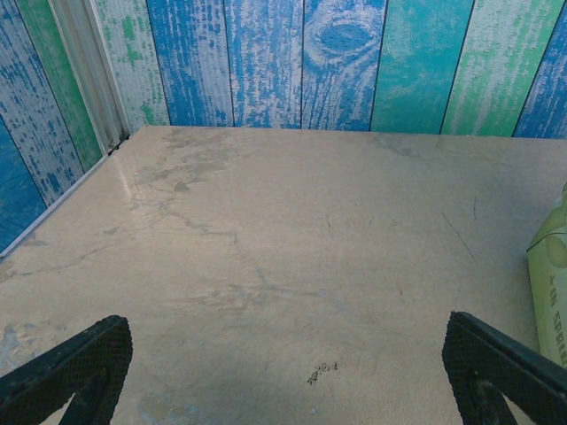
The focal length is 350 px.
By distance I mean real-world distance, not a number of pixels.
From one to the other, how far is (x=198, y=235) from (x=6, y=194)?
0.213 meters

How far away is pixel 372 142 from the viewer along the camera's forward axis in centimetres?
43.5

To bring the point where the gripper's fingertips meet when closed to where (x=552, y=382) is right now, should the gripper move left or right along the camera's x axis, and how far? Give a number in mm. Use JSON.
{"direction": "right", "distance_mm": 46}

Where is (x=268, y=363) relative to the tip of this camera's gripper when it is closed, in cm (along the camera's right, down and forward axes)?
(-1.0, 5.7, 11.1)

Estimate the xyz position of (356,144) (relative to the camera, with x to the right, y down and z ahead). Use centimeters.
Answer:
(8.9, -8.5, 43.1)

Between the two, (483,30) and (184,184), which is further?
(483,30)

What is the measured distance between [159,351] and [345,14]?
1.309ft

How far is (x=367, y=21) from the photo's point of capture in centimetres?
40.5

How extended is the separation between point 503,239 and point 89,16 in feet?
1.692

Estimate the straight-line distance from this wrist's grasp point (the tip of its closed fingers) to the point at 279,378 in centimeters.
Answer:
12.1

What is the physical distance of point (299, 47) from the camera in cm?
42.8

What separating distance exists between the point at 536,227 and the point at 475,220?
0.051 m

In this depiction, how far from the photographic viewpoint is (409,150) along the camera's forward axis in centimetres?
41.9

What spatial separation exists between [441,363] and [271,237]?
0.155 meters

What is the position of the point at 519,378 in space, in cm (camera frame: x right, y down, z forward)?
(4.5, 3.2, 6.5)

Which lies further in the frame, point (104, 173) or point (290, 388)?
point (104, 173)

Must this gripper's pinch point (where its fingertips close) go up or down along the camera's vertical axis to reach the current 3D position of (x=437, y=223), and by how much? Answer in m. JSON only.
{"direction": "up", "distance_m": 0.024}

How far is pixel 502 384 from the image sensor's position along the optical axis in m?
0.070

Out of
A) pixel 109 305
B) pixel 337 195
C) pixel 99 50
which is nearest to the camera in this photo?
pixel 109 305

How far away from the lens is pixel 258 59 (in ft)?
1.446

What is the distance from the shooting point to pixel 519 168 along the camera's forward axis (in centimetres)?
38.1

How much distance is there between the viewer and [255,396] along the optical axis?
0.627 feet

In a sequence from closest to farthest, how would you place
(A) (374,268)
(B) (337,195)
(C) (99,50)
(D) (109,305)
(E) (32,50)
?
(D) (109,305) < (A) (374,268) < (B) (337,195) < (E) (32,50) < (C) (99,50)

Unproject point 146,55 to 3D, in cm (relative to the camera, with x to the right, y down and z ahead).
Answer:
(-18.1, -20.6, 44.9)

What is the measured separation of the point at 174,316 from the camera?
0.233 metres

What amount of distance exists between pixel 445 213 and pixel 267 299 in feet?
0.614

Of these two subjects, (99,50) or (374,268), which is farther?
(99,50)
